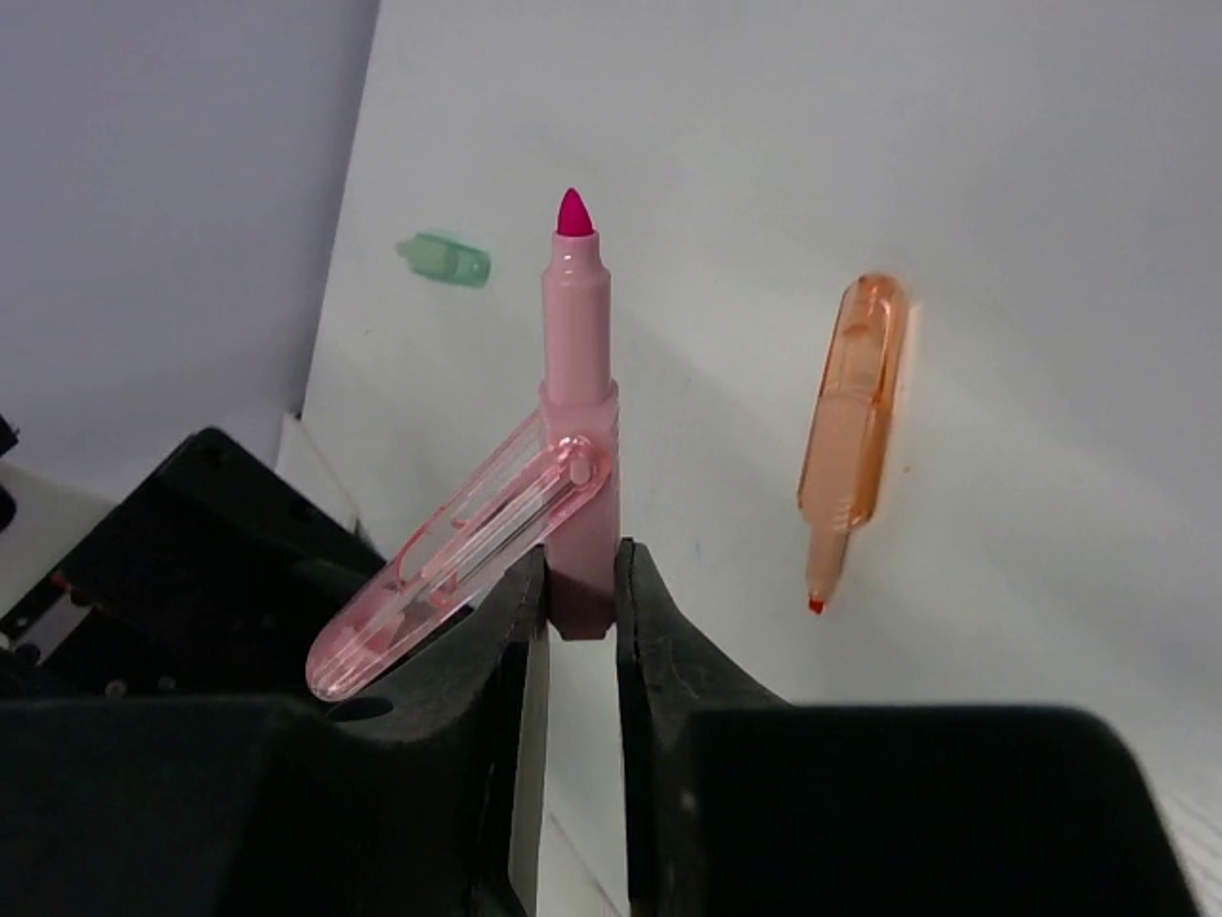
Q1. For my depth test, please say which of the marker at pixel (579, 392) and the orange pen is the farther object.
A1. The orange pen is farther.

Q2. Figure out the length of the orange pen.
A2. I make the orange pen about 116 mm.

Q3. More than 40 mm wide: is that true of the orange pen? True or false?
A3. false

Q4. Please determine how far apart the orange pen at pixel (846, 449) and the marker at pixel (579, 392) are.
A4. About 153 mm, straight-line.

